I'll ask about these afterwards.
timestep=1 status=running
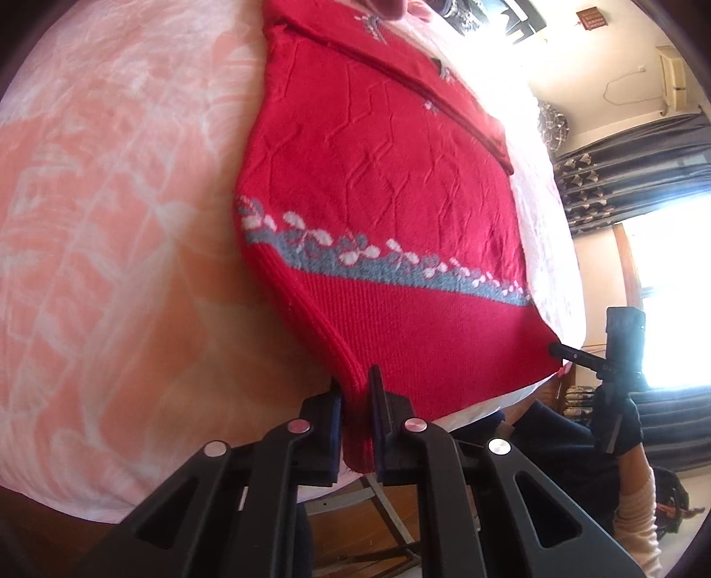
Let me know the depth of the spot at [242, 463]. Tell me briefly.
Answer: I'd estimate 64 mm.
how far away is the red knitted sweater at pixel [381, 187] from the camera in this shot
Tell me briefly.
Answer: Estimated at 196 mm.
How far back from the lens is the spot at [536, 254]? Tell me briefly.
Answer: Maybe 429 mm.
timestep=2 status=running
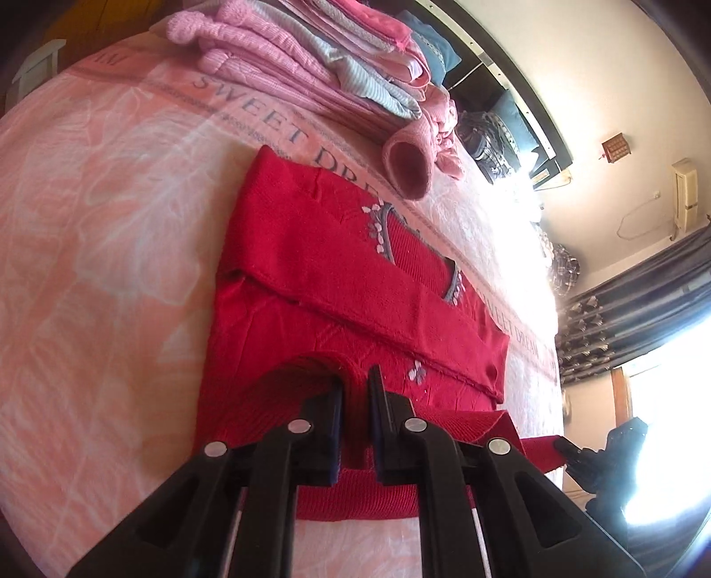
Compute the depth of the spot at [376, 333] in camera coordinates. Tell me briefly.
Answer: It's 268 mm away.
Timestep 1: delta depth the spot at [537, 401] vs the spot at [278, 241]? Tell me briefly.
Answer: That's about 305 mm.
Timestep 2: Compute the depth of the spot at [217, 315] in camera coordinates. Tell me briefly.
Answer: That's 173 mm.
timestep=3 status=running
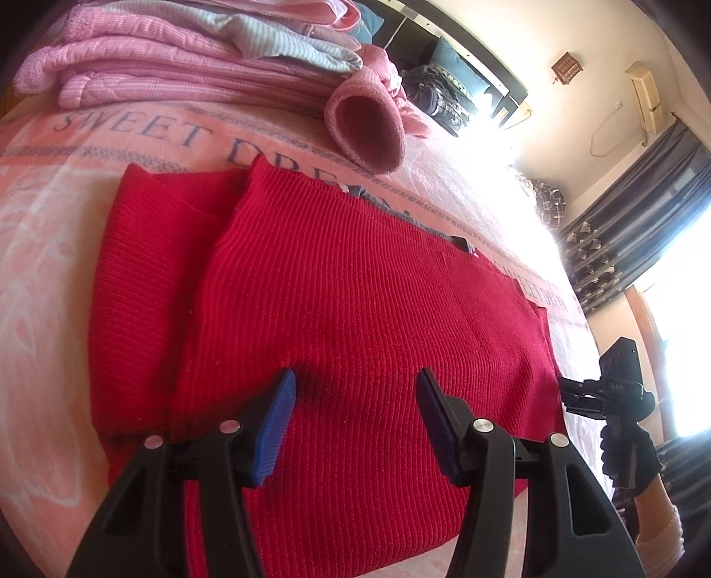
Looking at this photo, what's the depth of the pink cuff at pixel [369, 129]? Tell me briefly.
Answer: Approximately 263 mm.
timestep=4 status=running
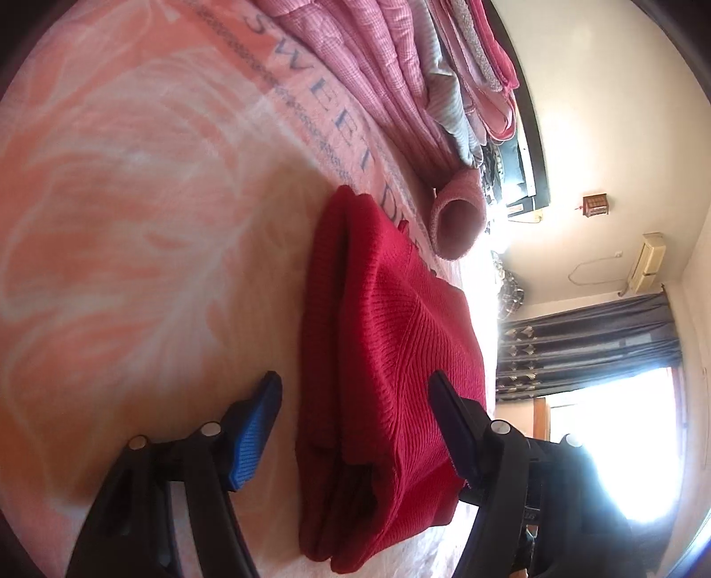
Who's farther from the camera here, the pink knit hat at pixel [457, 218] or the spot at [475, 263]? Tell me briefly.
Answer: It's the spot at [475, 263].
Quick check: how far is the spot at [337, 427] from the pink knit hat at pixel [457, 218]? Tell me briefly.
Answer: Close to 325 mm.
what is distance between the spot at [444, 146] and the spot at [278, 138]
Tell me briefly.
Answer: That's roughly 268 mm.
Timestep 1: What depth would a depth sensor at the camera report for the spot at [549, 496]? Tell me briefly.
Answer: Close to 42 mm.
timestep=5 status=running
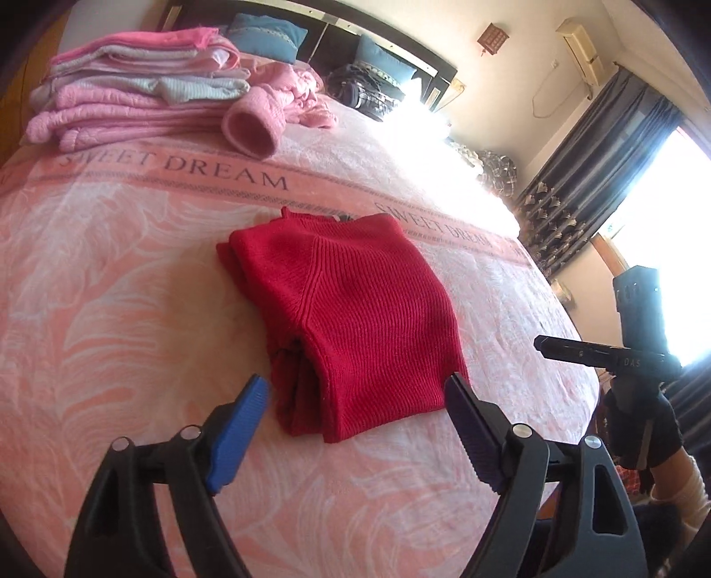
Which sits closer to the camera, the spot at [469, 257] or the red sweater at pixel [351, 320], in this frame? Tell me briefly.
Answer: the red sweater at pixel [351, 320]
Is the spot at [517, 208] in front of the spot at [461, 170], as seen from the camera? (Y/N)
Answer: N
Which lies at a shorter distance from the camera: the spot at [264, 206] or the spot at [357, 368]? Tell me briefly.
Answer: That's the spot at [357, 368].
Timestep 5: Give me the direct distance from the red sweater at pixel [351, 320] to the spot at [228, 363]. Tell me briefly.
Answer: Approximately 117 mm.
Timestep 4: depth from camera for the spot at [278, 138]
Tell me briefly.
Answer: It's about 132 mm away.
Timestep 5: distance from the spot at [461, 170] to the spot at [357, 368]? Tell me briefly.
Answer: Just about 1411 mm.
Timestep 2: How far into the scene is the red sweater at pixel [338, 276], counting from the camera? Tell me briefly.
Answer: Its depth is about 268 mm.
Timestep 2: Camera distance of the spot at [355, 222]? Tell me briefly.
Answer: About 322 mm.
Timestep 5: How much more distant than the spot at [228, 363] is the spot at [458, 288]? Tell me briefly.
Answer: Around 268 mm, I think.
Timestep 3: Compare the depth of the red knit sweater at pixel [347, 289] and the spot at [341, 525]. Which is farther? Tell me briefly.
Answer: The red knit sweater at pixel [347, 289] lies farther out.
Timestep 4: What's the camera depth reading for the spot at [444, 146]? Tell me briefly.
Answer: 310 mm, roughly.
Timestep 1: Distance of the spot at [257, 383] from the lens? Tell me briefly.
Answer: It's roughly 127 mm from the lens.
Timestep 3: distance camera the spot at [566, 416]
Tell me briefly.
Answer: Somewhere near 293 mm.
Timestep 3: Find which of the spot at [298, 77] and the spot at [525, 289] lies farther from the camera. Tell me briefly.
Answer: The more distant is the spot at [525, 289].
